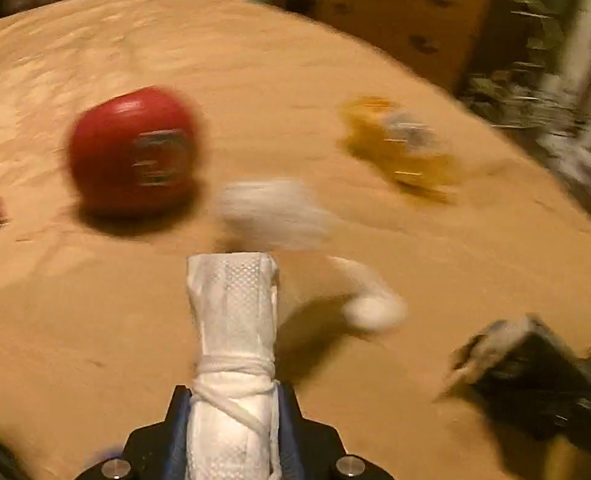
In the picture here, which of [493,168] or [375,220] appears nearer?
[375,220]

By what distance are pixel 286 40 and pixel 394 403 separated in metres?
0.558

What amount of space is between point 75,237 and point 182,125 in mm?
81

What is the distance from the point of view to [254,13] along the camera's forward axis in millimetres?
691

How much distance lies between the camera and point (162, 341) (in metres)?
0.145

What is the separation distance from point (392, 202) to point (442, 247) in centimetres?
4.7

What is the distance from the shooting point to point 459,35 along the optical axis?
3.226 feet

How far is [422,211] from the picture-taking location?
0.258 metres

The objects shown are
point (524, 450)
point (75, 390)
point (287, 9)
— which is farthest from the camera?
point (287, 9)

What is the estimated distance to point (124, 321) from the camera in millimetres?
147

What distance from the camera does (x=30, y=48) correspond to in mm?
445

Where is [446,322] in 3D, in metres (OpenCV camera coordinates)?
(0.083, 0.041, 0.189)

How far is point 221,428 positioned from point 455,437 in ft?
0.375

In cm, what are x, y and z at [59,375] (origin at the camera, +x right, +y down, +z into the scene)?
(-9.3, 5.1, 12.1)

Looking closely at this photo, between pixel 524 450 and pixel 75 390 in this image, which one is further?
pixel 524 450

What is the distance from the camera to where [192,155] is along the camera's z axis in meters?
0.186

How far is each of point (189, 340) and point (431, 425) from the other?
0.372 feet

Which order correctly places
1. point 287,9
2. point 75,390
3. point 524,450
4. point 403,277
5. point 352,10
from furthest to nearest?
point 287,9 → point 352,10 → point 403,277 → point 524,450 → point 75,390

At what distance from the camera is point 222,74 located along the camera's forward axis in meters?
0.386

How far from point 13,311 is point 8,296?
0.010 metres

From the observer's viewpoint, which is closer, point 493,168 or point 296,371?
point 296,371

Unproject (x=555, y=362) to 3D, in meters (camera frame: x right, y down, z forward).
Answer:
(0.113, 0.044, 0.125)

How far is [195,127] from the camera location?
186mm
